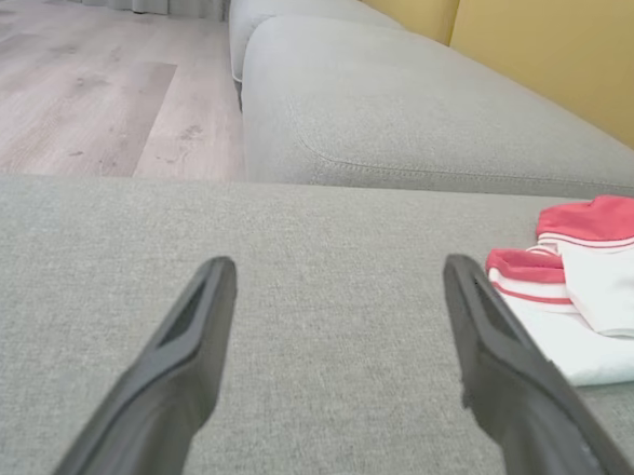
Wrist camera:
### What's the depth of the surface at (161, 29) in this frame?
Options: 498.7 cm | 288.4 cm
288.4 cm

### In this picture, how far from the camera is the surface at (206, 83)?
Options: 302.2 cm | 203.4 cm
203.4 cm

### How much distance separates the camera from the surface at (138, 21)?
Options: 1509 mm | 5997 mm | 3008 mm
3008 mm

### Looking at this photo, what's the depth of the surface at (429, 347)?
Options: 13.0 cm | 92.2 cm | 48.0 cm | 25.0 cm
25.0 cm

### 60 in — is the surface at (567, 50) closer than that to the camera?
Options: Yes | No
Yes

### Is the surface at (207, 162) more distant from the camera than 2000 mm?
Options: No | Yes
No

